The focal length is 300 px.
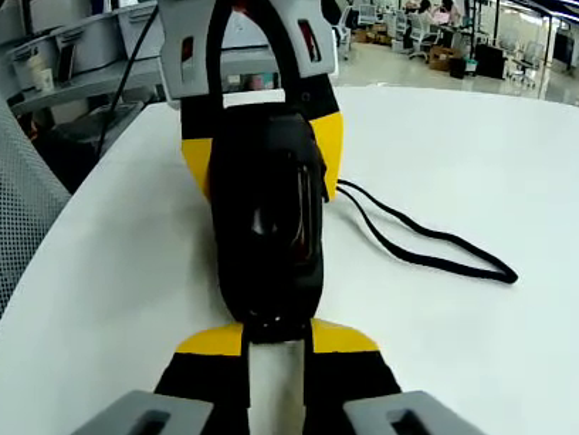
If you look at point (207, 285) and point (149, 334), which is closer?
point (149, 334)

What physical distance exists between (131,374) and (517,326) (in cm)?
19.7

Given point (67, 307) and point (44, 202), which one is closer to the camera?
point (67, 307)

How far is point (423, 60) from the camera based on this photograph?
158.76 inches

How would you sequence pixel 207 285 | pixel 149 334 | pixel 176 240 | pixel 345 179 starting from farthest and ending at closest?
1. pixel 345 179
2. pixel 176 240
3. pixel 207 285
4. pixel 149 334

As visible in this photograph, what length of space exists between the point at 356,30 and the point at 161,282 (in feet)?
19.467

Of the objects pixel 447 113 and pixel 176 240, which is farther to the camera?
pixel 447 113

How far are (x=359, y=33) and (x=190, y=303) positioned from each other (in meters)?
5.925

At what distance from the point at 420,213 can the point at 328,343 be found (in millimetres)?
140

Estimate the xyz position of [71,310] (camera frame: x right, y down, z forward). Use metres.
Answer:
(-0.125, 0.059, 0.135)

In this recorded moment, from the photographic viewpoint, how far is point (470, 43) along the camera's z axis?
3.432 metres

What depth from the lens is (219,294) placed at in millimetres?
153

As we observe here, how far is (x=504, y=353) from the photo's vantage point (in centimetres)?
11.2

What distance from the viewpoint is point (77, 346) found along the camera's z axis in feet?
0.391

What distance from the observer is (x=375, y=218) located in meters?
0.197

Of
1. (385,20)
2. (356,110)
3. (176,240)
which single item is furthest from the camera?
(385,20)

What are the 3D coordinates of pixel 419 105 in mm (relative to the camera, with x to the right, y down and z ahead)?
(183, -151, 370)

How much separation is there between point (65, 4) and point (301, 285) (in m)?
2.485

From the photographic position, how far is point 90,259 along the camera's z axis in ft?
0.548

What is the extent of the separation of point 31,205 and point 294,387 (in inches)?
9.72

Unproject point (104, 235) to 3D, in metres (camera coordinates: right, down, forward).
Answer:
(-0.132, 0.016, 0.186)

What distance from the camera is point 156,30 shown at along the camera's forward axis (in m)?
0.882

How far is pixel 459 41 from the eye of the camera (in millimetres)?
3481
